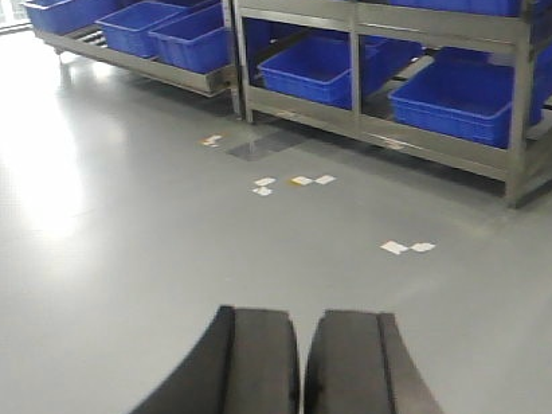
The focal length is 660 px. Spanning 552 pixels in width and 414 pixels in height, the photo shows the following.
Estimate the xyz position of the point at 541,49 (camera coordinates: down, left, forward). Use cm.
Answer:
(-44.1, -74.2, 185.5)

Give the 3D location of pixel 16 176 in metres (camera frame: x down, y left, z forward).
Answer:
(-0.115, 0.985, 2.550)

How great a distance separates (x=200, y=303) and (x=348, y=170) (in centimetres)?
88.5

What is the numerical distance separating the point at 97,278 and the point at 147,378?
18.63 inches

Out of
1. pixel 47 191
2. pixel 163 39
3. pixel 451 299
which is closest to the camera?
pixel 451 299

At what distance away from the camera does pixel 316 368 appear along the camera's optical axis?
0.335 feet

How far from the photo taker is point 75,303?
1.75 m

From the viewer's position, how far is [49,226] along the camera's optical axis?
2149 mm

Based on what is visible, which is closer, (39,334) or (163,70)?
(39,334)

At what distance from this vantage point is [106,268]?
1890 mm

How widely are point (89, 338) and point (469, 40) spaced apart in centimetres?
132.0

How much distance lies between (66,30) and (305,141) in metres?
1.91

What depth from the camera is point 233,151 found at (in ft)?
8.54

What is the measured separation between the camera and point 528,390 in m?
1.33

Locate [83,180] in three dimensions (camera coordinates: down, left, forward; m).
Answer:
(-0.096, 0.707, 2.458)

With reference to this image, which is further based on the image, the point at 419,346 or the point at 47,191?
the point at 47,191

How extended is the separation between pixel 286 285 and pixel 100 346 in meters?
0.49

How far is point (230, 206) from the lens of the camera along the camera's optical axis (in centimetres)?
217.6

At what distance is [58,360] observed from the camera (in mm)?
1539

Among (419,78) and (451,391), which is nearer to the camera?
(451,391)

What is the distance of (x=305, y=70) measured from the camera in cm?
281.6

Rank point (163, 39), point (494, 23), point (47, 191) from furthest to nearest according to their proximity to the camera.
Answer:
1. point (163, 39)
2. point (47, 191)
3. point (494, 23)

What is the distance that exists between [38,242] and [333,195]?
0.94 meters
